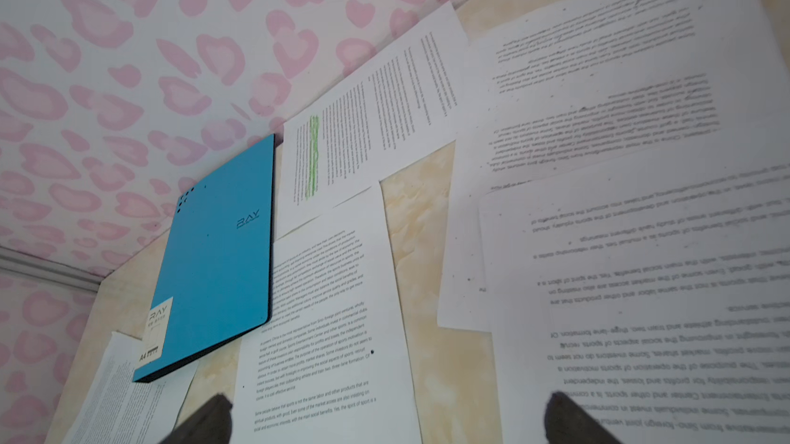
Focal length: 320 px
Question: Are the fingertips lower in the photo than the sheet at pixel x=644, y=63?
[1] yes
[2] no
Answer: 1

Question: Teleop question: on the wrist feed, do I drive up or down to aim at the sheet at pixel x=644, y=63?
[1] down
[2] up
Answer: 2

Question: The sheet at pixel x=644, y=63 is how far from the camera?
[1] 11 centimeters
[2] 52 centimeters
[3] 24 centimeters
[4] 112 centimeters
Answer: 3

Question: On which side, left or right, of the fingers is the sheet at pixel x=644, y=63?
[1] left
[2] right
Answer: 2

